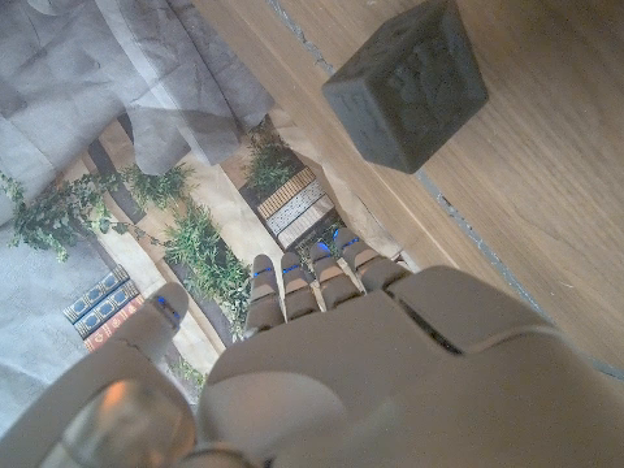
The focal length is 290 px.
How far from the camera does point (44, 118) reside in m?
0.529

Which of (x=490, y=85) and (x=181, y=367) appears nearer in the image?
(x=490, y=85)

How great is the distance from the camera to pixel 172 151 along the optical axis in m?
0.514

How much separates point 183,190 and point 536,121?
49.4 centimetres

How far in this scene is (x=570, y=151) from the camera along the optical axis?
144 mm

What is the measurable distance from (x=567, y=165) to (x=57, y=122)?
0.741 meters

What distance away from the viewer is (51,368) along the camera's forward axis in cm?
51.3

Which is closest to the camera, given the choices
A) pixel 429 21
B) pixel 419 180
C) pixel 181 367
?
pixel 429 21

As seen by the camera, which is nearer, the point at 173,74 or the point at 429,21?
the point at 429,21

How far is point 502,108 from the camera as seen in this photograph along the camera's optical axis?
0.156 meters

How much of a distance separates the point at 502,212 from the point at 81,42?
708 mm

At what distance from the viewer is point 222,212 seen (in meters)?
0.514

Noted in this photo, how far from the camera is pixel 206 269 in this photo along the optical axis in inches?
20.56

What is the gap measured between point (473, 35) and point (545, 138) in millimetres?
58

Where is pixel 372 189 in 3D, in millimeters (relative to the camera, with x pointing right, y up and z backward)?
(86, 59, -430)

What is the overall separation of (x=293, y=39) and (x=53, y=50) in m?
0.528

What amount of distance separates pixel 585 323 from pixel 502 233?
0.280ft

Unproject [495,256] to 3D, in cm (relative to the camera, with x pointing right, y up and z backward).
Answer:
(16.4, -1.9, -27.2)

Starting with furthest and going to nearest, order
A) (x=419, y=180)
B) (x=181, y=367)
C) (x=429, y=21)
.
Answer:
(x=181, y=367)
(x=419, y=180)
(x=429, y=21)

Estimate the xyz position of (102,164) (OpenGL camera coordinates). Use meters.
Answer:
(-0.393, 0.119, -0.523)

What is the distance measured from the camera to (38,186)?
21.34 inches

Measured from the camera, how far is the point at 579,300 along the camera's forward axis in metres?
0.219

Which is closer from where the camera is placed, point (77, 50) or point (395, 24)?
point (395, 24)
